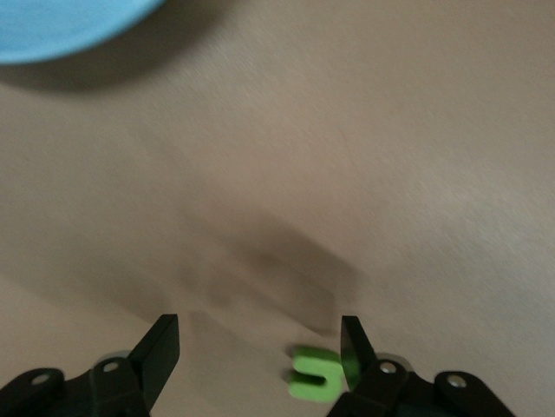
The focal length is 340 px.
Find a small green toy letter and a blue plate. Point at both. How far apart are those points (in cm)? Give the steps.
Small green toy letter: at (315, 381), depth ~ 16.4 cm
Blue plate: at (39, 29), depth ~ 12.8 cm
Difference in the image plane ~ 18.8 cm
Depth difference = 16.4 - 12.8 = 3.6 cm
Straight-line distance = sqrt(difference in the image plane**2 + depth difference**2) = sqrt(18.8**2 + 3.6**2) = 19.1 cm
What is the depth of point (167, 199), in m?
0.154
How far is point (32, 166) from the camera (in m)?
0.155
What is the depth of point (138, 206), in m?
0.156
